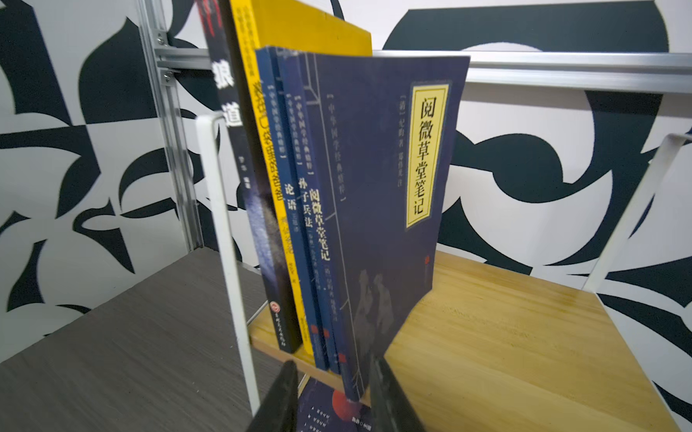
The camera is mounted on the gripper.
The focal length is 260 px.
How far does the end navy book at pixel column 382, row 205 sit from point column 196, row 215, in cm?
63.7 centimetres
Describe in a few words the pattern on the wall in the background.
Black and white abstract shapes
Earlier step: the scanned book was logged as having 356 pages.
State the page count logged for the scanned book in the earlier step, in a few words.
356 pages
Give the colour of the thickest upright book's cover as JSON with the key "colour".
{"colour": "yellow"}
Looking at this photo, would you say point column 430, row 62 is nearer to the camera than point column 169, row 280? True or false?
True
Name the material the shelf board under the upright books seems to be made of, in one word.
Wood
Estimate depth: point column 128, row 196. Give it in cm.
53.2 centimetres
